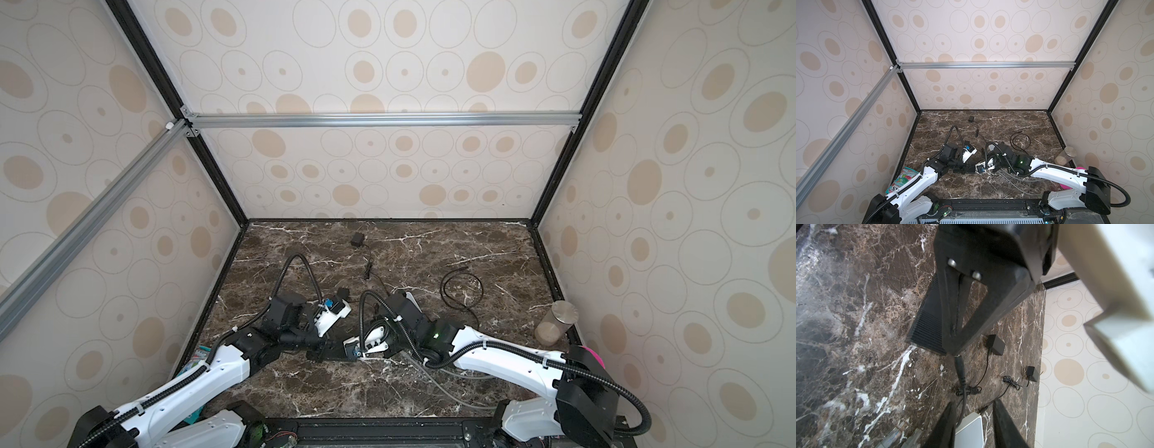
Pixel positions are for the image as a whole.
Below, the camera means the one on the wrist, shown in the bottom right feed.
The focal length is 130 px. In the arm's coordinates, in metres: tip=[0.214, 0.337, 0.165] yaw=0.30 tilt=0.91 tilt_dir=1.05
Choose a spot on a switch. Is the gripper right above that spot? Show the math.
Switch: at (927, 325)
Where the gripper would land: (908, 375)
Gap right in the image ≈ 0.016 m
Gap up in the image ≈ 0.077 m
Image right, in the arm's axes = (cos(yaw), sin(yaw)) = (cos(0.30), sin(0.30)) = (0.955, 0.296)
Image up, in the arm's axes = (-sin(yaw), cos(yaw)) = (-0.296, 0.955)
Move = gap right * image right + gap up * image up = 0.016 * (0.955, 0.296) + 0.077 * (-0.296, 0.955) = (-0.008, 0.078) m
Target = tip + move = (0.214, 0.337) + (-0.008, 0.078) = (0.206, 0.415) m
Distance to move = sqrt((-0.008)^2 + 0.078^2) = 0.078 m
Lined up (within 0.02 m)? 0.078 >= 0.02, so no
